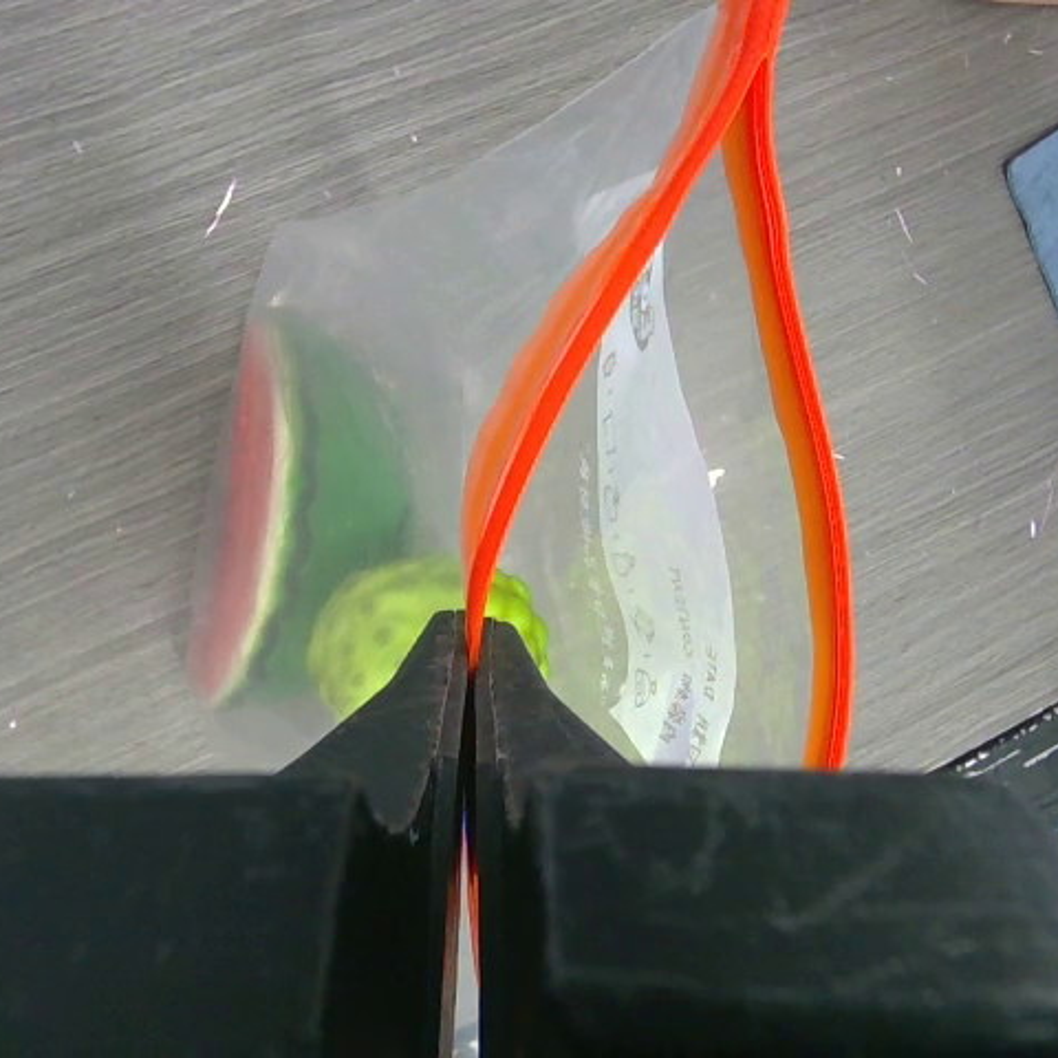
The watermelon slice seen at column 314, row 512 is at a depth of 36.0 cm.
A grasp on the watermelon slice seen at column 314, row 512 requires a jaw opening of about 7.6 cm.
The bag seen at column 470, row 375 and the watermelon slice seen at column 314, row 512 sit about 8.8 cm from each other.
The longest visible dimension of the watermelon slice seen at column 314, row 512 is 14.5 cm.
